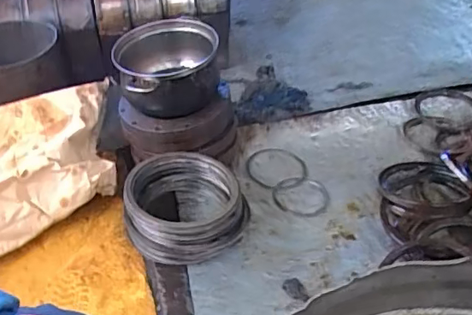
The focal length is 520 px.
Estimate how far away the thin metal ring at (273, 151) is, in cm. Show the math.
Edges: (244, 168), (307, 168)
Physical span ≈ 13.5 cm
Span in pixels = 307 − 244 = 63 px
Distance = focal length × physical span ÷ span in pixels = 520 × 13.5 ÷ 63 = 111.4 cm
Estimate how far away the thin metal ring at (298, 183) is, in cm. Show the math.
Edges: (271, 196), (329, 196)
Physical span ≈ 12.0 cm
Span in pixels = 329 − 271 = 58 px
Distance = focal length × physical span ÷ span in pixels = 520 × 12.0 ÷ 58 = 107.6 cm
